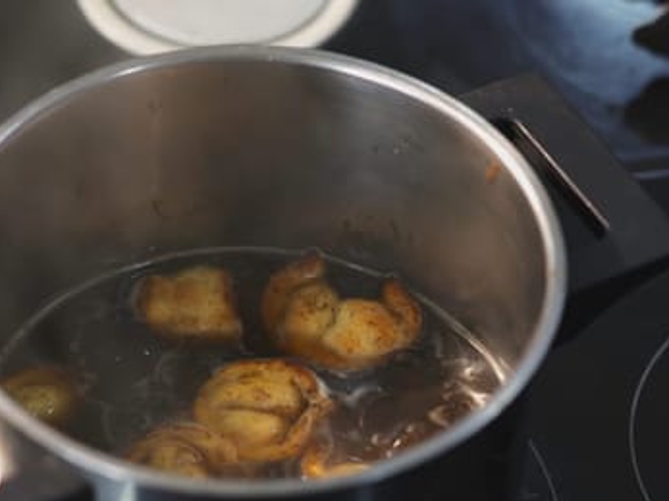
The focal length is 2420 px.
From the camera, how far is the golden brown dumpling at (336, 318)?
863 mm
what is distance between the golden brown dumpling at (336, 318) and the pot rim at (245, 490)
176 mm
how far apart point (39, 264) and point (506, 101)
177 mm
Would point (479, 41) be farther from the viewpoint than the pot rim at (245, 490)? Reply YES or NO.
YES
